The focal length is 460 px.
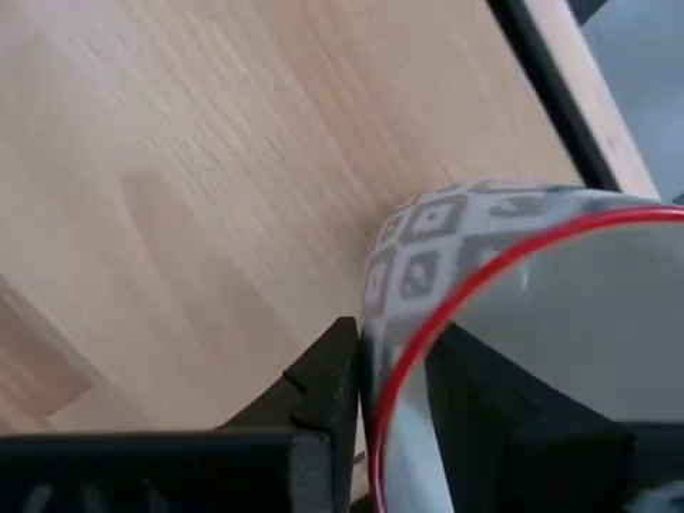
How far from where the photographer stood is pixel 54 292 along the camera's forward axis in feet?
0.566

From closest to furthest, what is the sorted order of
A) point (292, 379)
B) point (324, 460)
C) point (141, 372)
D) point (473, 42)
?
point (324, 460) < point (292, 379) < point (473, 42) < point (141, 372)

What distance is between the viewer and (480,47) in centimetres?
15.6

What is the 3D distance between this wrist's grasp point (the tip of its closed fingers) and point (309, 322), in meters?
0.076

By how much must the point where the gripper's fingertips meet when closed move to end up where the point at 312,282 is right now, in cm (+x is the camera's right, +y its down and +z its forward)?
(-2.4, -0.9, 6.7)

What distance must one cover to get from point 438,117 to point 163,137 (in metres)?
0.095

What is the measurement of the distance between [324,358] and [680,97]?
1.274m

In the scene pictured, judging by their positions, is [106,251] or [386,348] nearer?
[386,348]

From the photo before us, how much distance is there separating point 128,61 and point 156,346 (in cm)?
10.3

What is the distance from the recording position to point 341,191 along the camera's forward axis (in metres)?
0.167

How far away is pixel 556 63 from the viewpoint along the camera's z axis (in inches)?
7.15

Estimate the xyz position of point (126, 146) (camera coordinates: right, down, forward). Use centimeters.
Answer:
(-7.4, -3.8, 15.9)

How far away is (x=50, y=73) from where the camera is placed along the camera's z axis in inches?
5.97

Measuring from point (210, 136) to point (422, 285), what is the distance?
10.3 centimetres

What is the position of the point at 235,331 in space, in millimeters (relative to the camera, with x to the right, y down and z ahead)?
(-41, 29, 180)

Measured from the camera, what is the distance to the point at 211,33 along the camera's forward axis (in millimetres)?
150

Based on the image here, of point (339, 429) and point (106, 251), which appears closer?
point (339, 429)

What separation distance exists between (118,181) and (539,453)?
0.513 ft

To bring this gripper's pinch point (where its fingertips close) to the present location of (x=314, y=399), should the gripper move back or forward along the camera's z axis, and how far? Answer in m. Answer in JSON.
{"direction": "back", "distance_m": 0.043}

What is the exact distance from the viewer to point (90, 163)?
6.30 inches

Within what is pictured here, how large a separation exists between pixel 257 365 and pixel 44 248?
89mm

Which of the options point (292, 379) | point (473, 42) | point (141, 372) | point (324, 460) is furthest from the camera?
point (141, 372)

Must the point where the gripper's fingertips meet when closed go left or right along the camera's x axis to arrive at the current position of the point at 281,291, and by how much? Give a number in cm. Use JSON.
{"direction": "left", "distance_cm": 3.6}

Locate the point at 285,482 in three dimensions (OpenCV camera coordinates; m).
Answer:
(-0.004, 0.018, 0.036)

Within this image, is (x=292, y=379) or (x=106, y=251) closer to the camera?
(x=292, y=379)

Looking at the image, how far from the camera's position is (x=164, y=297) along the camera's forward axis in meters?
0.175

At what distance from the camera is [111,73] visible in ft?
0.500
